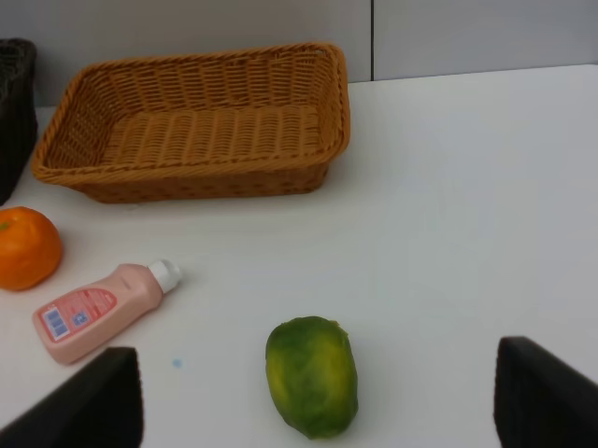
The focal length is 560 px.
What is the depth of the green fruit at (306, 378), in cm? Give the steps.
Actual span ≈ 5.8 cm
Opposite edges: (268, 386), (355, 370)
Span in pixels = √((355 − 268)² + (386 − 370)²) = 88 px
Depth = focal length × actual span ÷ span in pixels = 560 × 5.8 ÷ 88 = 36.9 cm
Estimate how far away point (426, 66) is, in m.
0.679
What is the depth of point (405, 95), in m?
0.661
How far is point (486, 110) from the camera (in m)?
0.623
